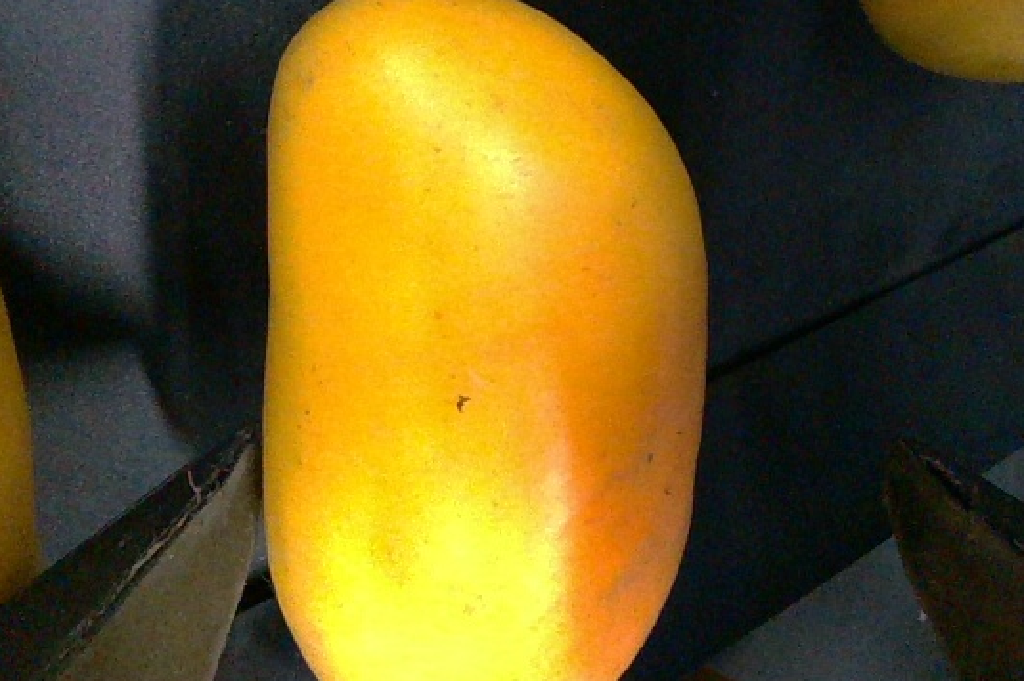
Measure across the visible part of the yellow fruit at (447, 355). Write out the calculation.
Physical size ≈ 5.4 cm
Edges: (268, 353), (704, 358)
Apparent size = √((704 - 268)² + (358 - 353)²) = 436 px
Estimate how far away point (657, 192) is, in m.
0.086
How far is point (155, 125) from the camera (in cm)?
10.3
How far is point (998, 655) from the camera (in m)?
0.080
